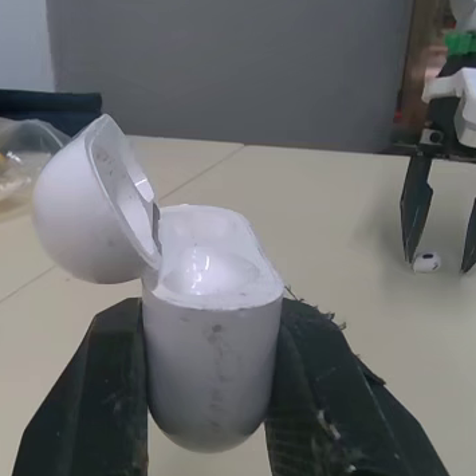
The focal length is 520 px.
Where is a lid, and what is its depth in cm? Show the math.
Position in the image: (94, 197)
Opposite edges: (63, 149), (128, 279)
Size in the image = sqrt((128 - 63)^2 + (279 - 149)^2) = 145 px
True size: about 2.1 cm
Distance = focal length * true size / size in the image = 520 * 2.1 / 145 = 7.5 cm
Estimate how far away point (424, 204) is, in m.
0.320
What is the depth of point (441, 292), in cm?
31.7
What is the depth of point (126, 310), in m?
0.081
